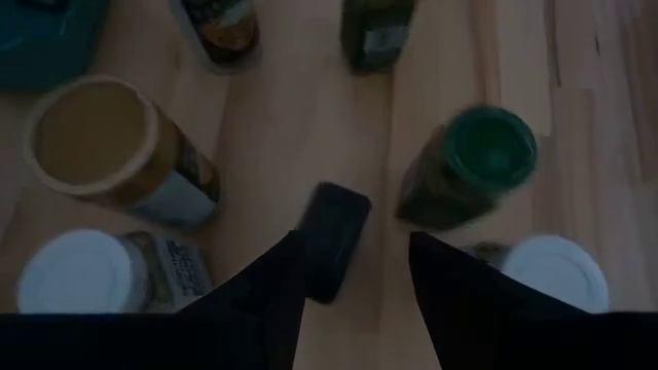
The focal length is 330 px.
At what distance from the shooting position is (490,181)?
0.151m

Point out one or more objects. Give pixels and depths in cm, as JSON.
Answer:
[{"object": "dark box", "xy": [333, 238], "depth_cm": 16.6}]

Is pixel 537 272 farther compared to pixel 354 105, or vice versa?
pixel 354 105

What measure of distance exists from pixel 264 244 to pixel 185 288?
7.1 centimetres

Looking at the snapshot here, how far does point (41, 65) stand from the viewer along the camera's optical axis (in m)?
0.252

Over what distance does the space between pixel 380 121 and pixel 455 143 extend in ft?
0.412

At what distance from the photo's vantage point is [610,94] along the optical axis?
289mm

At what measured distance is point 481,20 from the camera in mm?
308

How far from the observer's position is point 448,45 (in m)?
0.299

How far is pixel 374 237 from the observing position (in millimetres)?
249

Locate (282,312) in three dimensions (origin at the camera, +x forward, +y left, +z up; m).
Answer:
(0.074, 0.011, -0.028)

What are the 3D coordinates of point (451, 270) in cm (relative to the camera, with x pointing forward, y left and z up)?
(7.7, -2.8, -1.9)

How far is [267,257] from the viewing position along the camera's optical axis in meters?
0.085

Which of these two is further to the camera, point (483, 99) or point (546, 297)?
point (483, 99)

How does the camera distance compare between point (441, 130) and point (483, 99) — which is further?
point (483, 99)

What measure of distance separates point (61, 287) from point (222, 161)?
0.476 feet

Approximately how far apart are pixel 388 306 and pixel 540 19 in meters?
0.297

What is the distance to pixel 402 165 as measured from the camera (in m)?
0.266
